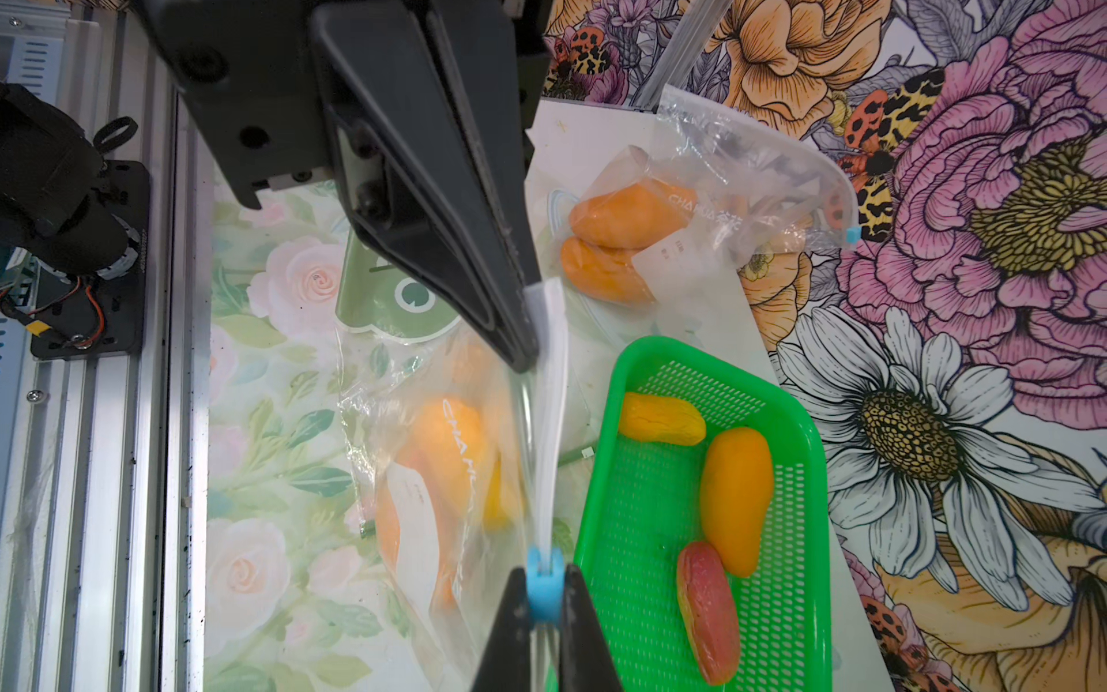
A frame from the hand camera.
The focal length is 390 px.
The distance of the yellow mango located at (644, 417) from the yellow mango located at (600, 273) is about 171mm.
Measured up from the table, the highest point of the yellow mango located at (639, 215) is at 175mm.
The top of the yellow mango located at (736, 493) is 70mm above the table.
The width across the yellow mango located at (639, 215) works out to 67mm.
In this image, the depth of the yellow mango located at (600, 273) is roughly 479mm.
